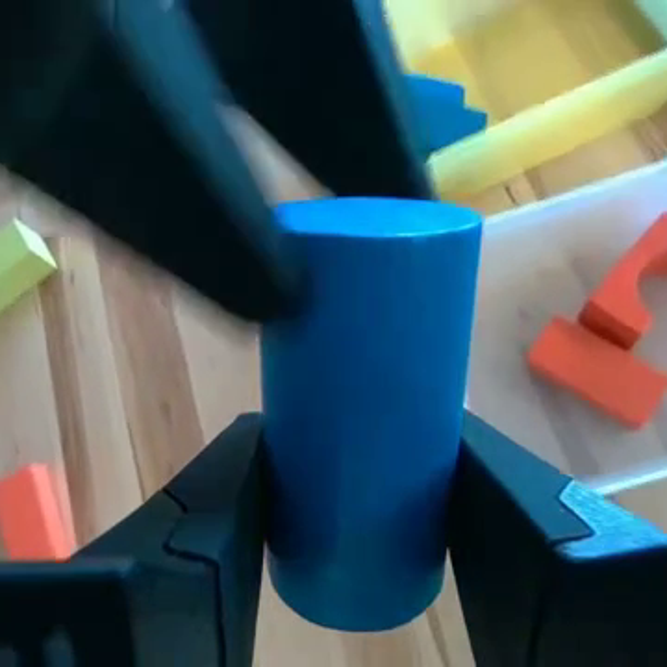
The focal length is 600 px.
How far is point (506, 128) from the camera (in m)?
0.299
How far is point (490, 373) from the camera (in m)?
0.320
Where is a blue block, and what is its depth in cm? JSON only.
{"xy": [365, 358], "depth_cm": 7.5}
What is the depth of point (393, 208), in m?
0.088
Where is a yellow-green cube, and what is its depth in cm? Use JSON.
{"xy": [8, 265], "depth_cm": 37.7}
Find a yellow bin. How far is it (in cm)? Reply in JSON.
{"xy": [567, 65], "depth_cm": 35.9}
